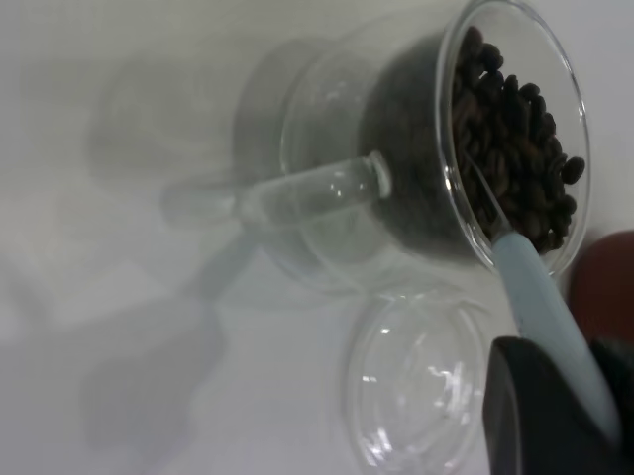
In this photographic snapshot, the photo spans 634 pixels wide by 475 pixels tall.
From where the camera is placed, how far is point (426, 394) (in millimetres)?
270

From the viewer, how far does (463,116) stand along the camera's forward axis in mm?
181

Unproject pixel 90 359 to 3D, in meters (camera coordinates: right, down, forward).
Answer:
(-0.067, 0.033, 0.175)

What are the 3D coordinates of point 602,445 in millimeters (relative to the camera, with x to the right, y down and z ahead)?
(40, 29, 89)

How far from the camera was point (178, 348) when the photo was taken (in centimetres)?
19.3

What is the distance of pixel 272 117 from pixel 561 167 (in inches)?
4.00

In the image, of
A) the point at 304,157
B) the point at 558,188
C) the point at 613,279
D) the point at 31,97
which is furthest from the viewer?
the point at 613,279

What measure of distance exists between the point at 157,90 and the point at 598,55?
0.323 metres

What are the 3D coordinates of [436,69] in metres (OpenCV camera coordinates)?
(0.030, -0.047, 0.163)

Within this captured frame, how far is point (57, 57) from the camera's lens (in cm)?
17.4

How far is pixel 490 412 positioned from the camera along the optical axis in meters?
0.122

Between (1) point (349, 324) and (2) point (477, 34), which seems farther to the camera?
(1) point (349, 324)

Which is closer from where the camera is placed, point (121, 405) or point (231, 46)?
point (121, 405)

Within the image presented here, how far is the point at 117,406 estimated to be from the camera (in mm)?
179

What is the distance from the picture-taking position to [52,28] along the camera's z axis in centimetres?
17.5

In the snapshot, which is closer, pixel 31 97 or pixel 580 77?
pixel 31 97

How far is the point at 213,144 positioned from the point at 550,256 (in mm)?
116

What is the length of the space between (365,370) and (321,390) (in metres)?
0.024

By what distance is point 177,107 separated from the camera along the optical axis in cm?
19.7

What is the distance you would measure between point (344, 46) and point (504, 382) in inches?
6.87

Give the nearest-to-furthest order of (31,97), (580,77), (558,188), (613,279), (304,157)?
(31,97)
(558,188)
(304,157)
(613,279)
(580,77)

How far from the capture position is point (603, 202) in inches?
15.53

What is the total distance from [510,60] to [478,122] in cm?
2.7
